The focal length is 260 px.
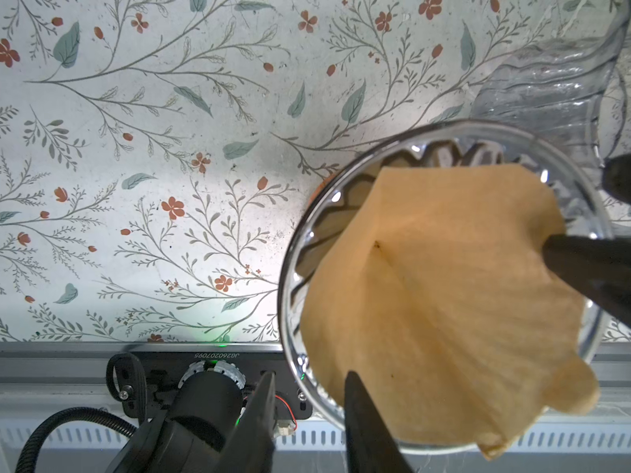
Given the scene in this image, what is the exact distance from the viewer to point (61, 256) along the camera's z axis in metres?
0.241

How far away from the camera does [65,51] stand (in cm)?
20.3

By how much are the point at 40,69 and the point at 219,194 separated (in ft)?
0.536

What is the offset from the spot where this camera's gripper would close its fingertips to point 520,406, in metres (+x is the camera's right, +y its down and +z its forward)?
(0.078, 0.007, 0.004)

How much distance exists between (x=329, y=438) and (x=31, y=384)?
12.78 inches

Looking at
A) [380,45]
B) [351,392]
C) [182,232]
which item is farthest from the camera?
[182,232]

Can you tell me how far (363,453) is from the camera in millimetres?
64

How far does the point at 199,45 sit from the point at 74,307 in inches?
10.08

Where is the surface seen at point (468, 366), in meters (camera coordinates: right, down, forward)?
(0.063, 0.050, 0.112)

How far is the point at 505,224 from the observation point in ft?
0.322

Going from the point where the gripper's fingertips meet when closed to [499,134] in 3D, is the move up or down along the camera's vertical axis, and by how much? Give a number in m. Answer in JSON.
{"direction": "up", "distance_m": 0.078}

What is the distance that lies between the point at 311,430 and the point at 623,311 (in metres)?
0.295

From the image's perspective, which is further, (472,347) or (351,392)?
(472,347)

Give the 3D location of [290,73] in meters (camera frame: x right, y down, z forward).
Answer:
(-0.021, -0.121, 0.211)

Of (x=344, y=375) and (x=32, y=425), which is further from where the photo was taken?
(x=32, y=425)

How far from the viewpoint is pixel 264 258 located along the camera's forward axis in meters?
0.246

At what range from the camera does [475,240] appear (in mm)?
109

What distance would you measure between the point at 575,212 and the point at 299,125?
0.183 meters

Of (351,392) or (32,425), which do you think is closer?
(351,392)

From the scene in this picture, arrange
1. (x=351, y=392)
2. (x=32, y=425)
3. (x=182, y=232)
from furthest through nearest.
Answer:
(x=32, y=425) > (x=182, y=232) > (x=351, y=392)

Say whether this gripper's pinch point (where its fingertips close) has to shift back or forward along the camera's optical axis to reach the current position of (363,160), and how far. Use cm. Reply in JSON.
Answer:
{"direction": "back", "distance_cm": 1.7}

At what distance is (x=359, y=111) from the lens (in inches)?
8.61

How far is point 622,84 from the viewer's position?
218mm

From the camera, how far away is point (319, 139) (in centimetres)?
22.3

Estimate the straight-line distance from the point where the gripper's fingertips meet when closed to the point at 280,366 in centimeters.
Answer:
18.9

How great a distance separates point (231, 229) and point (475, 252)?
191 mm

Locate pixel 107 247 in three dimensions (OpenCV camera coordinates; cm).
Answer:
(-19.3, 0.9, 24.0)
